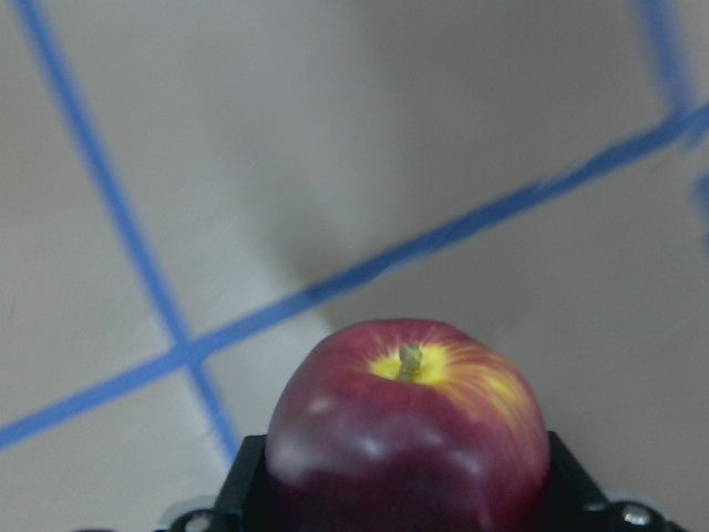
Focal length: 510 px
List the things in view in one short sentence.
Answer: In view are a dark red apple, parts of a black gripper, and a pale surface with blue lines.
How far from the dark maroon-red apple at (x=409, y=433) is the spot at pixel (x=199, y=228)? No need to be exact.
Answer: 14 cm
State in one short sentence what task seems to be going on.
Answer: A gripper seems to be holding or picking up an apple above a pale surface marked with blue lines.
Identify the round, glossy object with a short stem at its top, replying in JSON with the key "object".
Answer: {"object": "apple"}
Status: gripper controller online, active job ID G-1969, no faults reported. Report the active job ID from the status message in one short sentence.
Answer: The active job ID is G-1969.
